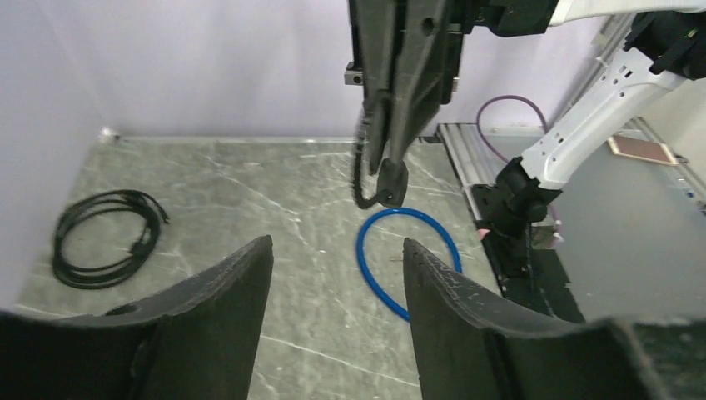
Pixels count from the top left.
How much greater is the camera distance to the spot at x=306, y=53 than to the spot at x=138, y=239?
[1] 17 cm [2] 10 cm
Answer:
2
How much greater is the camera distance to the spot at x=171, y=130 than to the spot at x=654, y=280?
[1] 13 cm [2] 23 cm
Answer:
1
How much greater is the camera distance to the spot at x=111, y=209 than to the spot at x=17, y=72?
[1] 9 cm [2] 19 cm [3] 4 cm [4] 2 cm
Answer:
1
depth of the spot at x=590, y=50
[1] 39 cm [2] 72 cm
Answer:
2
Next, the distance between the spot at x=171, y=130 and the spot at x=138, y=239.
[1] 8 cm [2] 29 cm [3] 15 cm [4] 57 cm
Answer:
2
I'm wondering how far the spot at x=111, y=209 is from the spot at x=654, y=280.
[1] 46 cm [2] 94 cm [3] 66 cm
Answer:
2
